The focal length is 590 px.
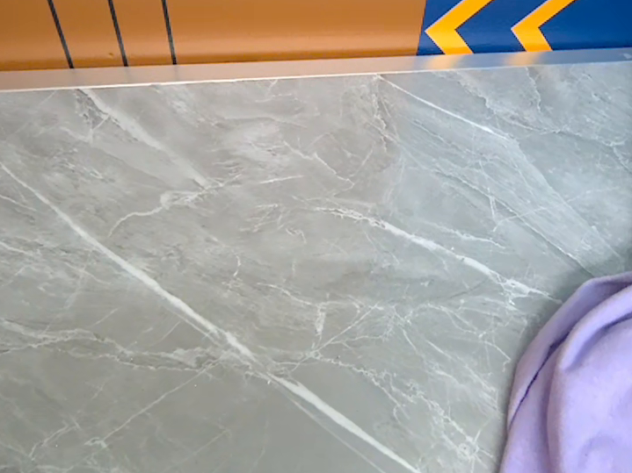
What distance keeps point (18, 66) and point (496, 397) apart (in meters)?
0.41

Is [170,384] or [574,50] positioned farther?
[574,50]

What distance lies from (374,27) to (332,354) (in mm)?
284

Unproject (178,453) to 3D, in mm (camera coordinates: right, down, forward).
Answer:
(-63, 98, 302)

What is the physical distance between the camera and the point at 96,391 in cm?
32.0

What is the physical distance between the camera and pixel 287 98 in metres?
0.45

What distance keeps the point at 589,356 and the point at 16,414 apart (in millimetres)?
285

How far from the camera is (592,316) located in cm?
30.4

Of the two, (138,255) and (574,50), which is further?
(574,50)

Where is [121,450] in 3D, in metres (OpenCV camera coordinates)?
(-0.089, 0.096, 0.303)

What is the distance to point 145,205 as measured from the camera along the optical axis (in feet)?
1.27

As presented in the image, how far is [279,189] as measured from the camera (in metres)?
0.40

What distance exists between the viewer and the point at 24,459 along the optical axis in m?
0.30

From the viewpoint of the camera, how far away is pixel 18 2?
44.6cm

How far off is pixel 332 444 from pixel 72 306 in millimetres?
157

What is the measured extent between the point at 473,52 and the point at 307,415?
0.36 m

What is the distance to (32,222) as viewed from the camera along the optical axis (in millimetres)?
380

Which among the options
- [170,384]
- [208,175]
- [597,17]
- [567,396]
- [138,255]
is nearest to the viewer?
[567,396]

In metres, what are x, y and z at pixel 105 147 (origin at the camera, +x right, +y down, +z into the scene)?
(-0.131, -0.054, 0.415)

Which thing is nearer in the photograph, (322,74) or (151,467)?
(151,467)

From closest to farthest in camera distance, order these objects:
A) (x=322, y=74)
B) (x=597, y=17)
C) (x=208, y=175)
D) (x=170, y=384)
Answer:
(x=170, y=384)
(x=208, y=175)
(x=322, y=74)
(x=597, y=17)

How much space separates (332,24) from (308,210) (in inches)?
7.05

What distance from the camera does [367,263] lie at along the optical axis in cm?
36.7
